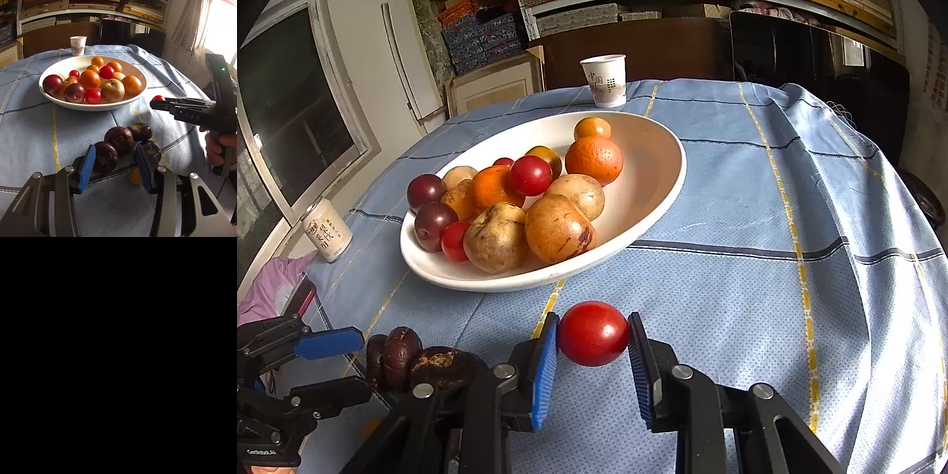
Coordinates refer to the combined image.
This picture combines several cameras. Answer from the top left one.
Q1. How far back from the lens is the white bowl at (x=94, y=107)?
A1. 0.16 m

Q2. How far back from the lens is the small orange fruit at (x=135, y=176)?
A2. 0.12 m

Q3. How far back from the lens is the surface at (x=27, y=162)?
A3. 0.12 m

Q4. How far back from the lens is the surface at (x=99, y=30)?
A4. 0.90 m

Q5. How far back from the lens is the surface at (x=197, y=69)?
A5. 1.08 m

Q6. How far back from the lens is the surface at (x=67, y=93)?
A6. 0.17 m

